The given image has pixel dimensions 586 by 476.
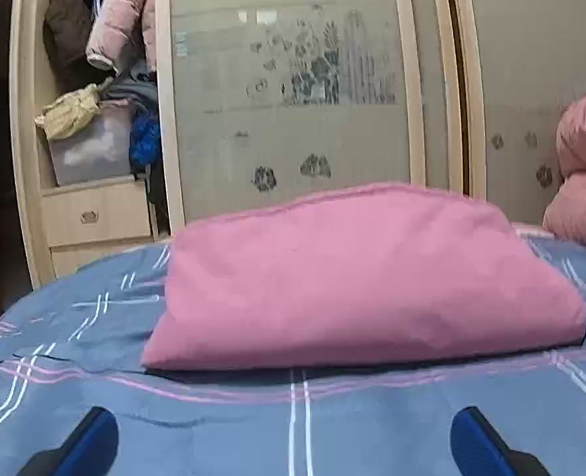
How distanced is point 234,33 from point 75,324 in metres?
1.01

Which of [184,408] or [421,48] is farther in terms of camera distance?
[421,48]

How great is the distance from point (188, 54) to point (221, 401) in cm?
114.8

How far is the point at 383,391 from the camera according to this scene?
370 mm

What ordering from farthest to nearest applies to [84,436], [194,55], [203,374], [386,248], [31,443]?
[194,55] > [386,248] > [203,374] > [31,443] > [84,436]

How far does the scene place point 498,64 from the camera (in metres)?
1.20

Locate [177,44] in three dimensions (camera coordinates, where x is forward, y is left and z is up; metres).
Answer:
(1.178, 0.362, 0.636)

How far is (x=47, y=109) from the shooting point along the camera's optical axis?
1270 millimetres

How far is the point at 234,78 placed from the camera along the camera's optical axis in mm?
1210

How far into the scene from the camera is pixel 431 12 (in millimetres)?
1187

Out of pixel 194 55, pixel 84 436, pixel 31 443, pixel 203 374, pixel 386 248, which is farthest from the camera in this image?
pixel 194 55

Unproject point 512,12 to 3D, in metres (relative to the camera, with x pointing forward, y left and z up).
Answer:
(1.150, -0.778, 0.839)

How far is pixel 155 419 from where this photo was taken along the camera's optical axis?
31.3 cm

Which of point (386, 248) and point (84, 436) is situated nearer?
point (84, 436)

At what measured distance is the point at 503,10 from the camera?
1151 mm

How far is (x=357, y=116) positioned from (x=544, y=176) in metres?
0.72

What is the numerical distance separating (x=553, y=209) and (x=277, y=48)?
0.99 meters

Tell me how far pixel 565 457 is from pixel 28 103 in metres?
1.69

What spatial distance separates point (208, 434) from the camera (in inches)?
11.86

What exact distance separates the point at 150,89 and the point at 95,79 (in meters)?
0.32

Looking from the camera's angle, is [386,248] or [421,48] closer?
[386,248]

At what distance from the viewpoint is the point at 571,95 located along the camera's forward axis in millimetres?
1206

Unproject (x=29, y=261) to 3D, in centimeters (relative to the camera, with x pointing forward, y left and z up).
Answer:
(127.1, 96.1, -5.5)
